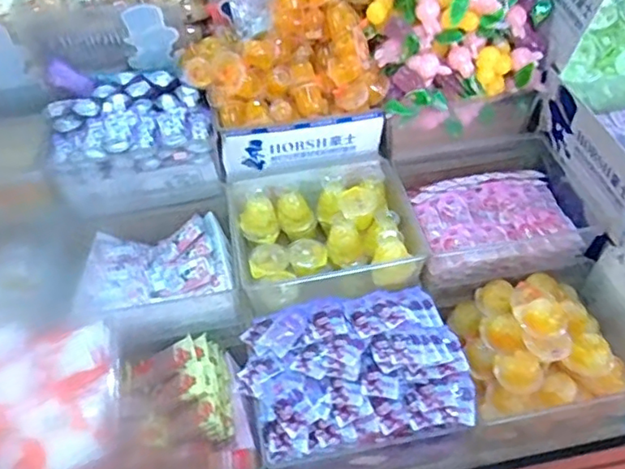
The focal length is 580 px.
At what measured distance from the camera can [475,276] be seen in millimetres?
992

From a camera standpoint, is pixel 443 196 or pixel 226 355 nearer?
pixel 226 355

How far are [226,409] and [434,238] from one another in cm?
44.5

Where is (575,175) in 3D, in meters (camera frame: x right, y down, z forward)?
(0.455, -0.102, 1.009)

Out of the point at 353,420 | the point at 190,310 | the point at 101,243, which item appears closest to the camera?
the point at 353,420

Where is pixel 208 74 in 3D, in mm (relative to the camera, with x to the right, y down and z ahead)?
(-181, -279, 1014)

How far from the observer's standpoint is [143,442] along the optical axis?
0.845 metres

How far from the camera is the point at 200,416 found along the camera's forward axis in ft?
2.816

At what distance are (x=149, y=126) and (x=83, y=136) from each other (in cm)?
11.3

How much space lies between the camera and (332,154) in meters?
1.076

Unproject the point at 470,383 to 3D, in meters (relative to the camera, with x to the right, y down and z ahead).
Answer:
(0.228, 0.215, 0.840)

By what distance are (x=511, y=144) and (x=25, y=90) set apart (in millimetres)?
924

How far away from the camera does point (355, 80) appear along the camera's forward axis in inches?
39.81

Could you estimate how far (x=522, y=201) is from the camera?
1054 millimetres

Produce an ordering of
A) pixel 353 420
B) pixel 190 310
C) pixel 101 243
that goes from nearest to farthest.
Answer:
pixel 353 420
pixel 190 310
pixel 101 243

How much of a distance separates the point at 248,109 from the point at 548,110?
540mm

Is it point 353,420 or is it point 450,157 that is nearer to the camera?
point 353,420

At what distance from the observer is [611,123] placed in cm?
107.5

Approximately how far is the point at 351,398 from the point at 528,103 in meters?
0.635

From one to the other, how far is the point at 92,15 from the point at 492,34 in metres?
0.711

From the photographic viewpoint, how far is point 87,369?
78.7 cm

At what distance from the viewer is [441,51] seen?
1020 millimetres

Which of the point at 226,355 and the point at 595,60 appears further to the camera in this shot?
the point at 595,60
